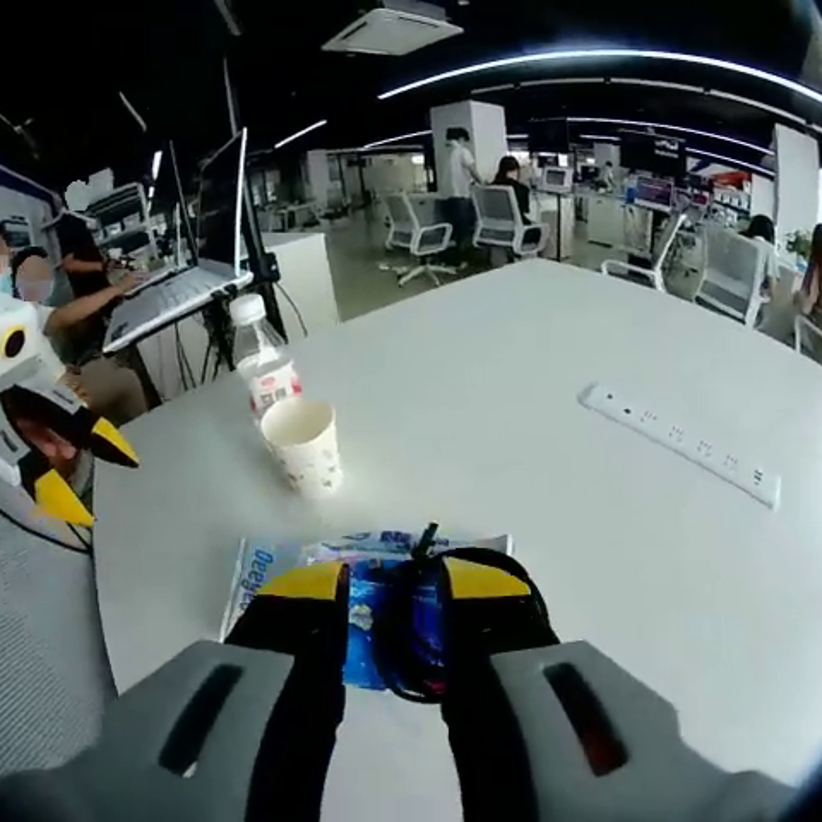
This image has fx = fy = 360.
Input: How wide is the paper cup, so I know how far to open the claw? [centimetres] Tell me briefly.
Output: The paper cup is approximately 5 cm in width.
Input: I'm curious how long the paper cup is. [centimetres] Answer in a sentence.
Output: The object referred to as the paper cup is roughly 9 cm long.
Input: Can you see whether the white pillar located at (482, 119) or the paper cup is farther from the camera? Answer in a sentence.
Output: Looking at the white pillar located at (482, 119) and the paper cup, the one further back is the white pillar.
